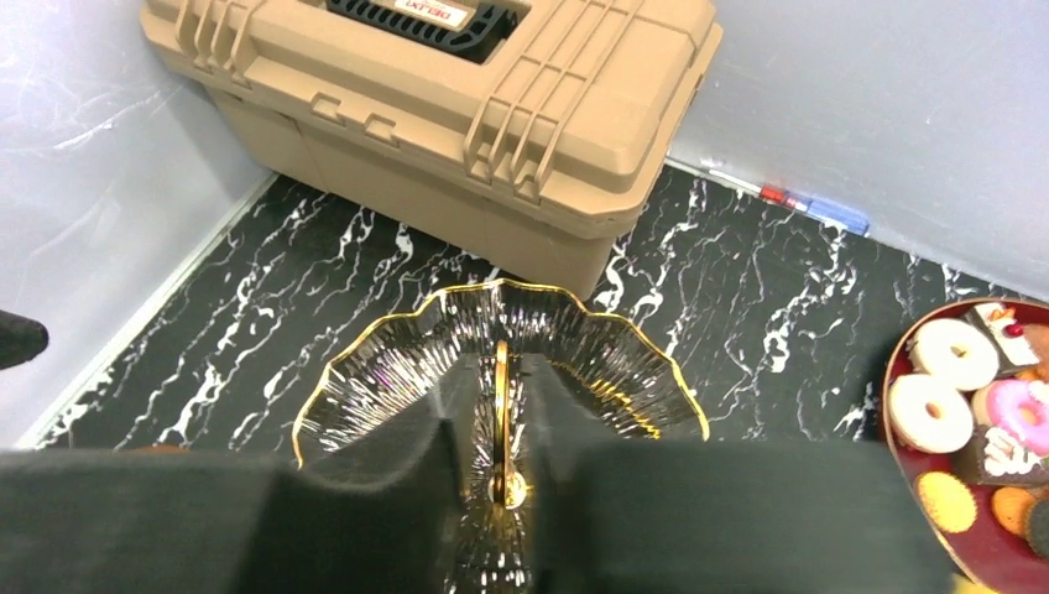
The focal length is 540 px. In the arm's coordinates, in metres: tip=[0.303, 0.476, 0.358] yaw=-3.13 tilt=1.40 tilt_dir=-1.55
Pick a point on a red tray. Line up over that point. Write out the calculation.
Red tray: at (992, 556)
Where the gripper would land: (522, 529)
Offset right in the image ~ 0.035 m
Offset up in the image ~ -0.057 m
Image right, in the arm's axes = (cos(yaw), sin(yaw)) = (cos(-3.13), sin(-3.13)) = (-1.000, -0.012)
Image up, in the arm's axes = (-sin(yaw), cos(yaw)) = (0.012, -1.000)
Move = offset right * image right + offset up * image up = 0.035 * (-1.000, -0.012) + (-0.057) * (0.012, -1.000) = (-0.036, 0.057) m
Goal = tip + move = (0.303, 0.476) + (-0.036, 0.057) = (0.267, 0.533) m
Distance to move = sqrt((-0.036)**2 + 0.057**2) = 0.067 m
Lined up already (within 0.02 m)? 0.067 >= 0.02, so no
